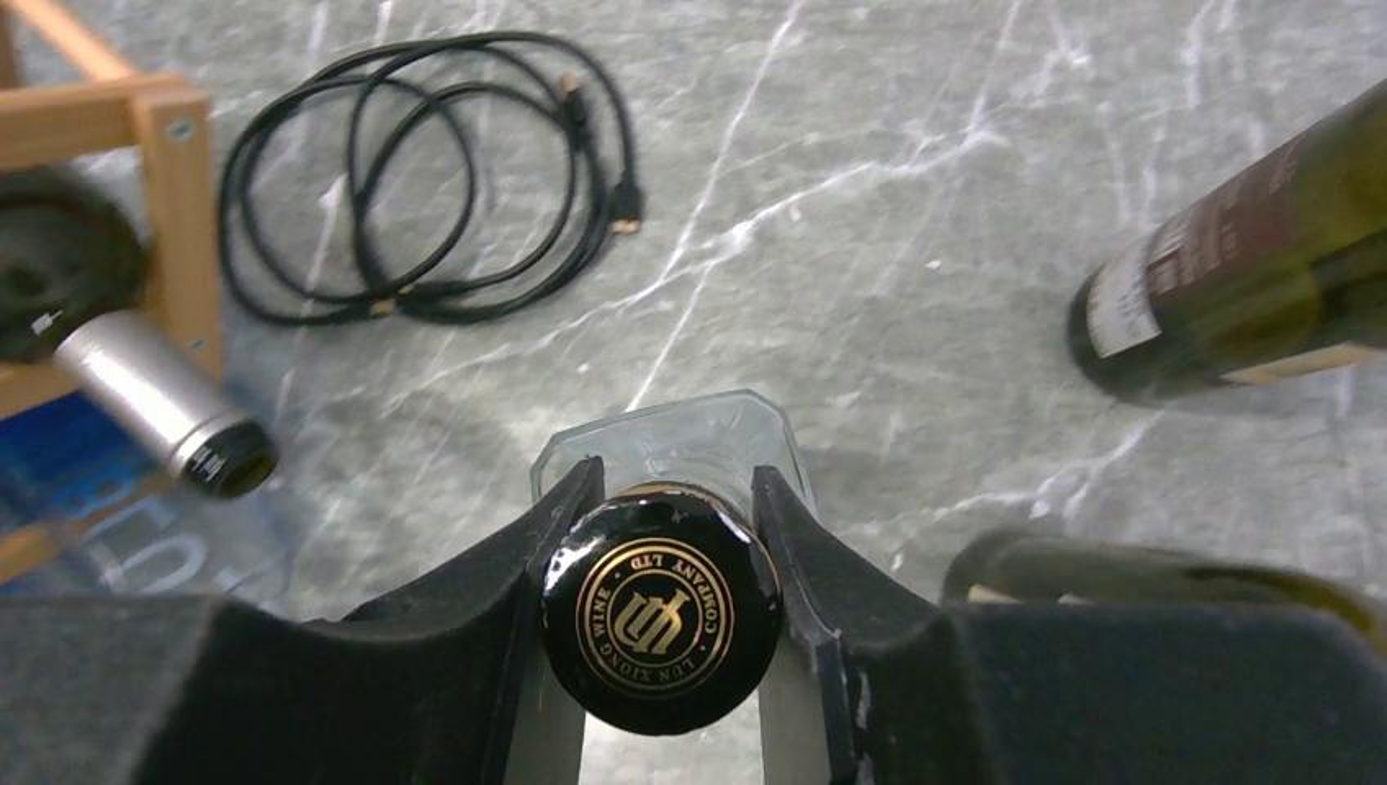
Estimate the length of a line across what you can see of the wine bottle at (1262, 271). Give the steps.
Actual span ≈ 6.7 cm
Opposite edges: (1211, 193), (1325, 366)
Span in the image = √((1325 - 1211)² + (366 - 193)²) = 207 px
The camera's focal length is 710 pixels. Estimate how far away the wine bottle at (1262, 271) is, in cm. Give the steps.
Depth = focal length · actual span / span in the image = 710 · 6.7 / 207 = 23.0 cm
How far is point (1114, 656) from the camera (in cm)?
3.2
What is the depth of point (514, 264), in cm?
38.7
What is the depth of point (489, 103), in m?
0.401
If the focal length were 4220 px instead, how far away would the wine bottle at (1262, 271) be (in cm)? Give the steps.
Depth = focal length · actual span / span in the image = 4220 · 6.7 / 207 = 136.6 cm
